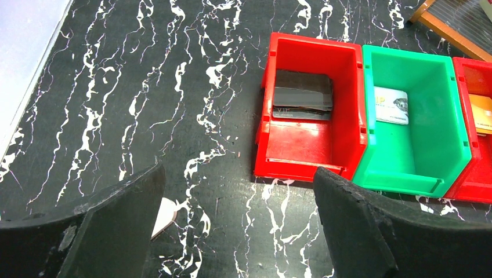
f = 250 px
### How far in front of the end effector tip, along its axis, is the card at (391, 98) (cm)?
21.4

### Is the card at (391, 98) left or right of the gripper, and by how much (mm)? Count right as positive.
234

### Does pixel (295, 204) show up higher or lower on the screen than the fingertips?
lower

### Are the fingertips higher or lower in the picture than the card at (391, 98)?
lower

